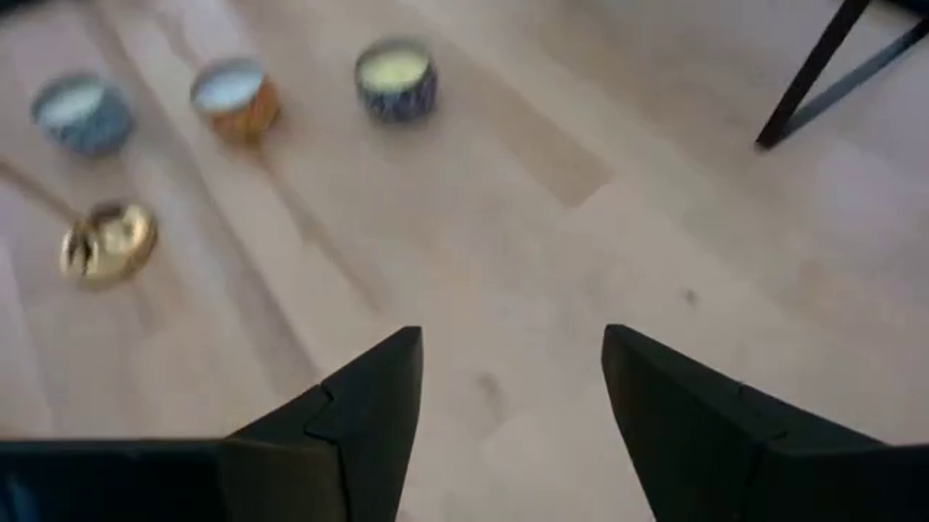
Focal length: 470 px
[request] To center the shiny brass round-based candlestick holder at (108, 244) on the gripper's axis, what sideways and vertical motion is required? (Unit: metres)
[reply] left by 0.258 metres, down by 0.044 metres
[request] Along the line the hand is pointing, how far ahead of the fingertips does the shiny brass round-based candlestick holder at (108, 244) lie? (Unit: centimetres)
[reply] 20.8 centimetres
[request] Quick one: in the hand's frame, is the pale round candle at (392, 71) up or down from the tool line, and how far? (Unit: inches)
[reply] up by 2.7 inches
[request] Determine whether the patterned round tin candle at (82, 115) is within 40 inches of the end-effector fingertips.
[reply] yes
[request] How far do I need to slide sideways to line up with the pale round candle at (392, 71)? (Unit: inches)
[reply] left by 2.7 inches
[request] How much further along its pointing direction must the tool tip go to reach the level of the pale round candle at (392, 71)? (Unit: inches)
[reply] 11.7 inches
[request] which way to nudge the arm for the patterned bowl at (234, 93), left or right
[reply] left
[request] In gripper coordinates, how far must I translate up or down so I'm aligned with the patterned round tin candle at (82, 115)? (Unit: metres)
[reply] up by 0.037 metres
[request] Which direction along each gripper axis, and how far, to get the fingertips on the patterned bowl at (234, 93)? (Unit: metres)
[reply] left by 0.186 metres, up by 0.052 metres, forward by 0.278 metres
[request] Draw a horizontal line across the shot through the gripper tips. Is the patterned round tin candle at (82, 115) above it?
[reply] yes
